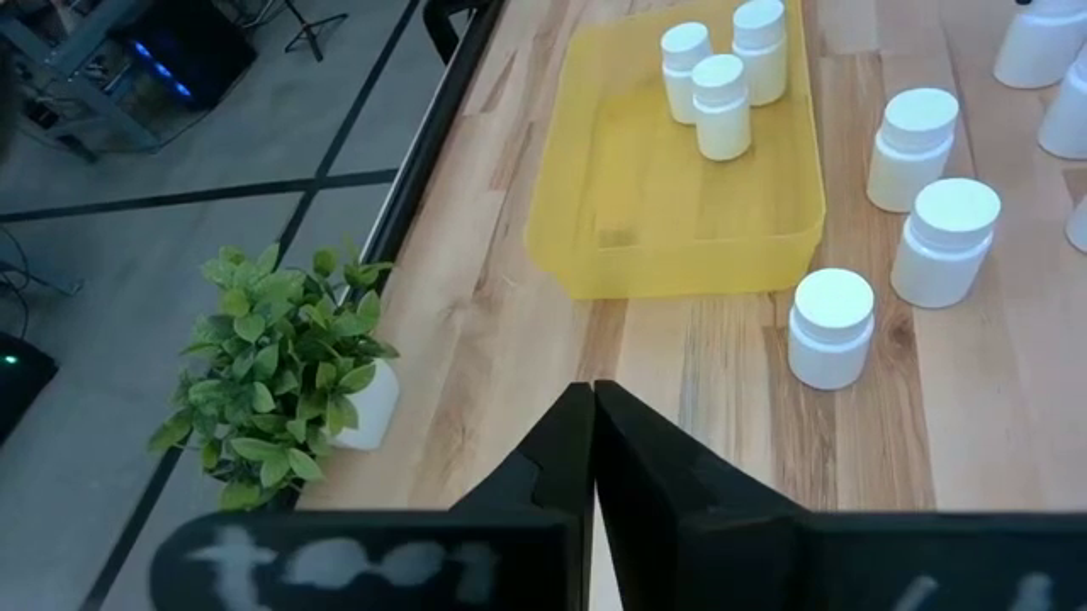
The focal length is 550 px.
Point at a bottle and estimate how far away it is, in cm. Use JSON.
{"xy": [945, 243], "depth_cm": 27.7}
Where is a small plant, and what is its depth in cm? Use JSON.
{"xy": [289, 348], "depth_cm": 32.3}
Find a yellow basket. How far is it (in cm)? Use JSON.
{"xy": [658, 223], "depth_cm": 42.5}
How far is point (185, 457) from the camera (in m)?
1.524
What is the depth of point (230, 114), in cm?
260.6
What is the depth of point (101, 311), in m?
2.068
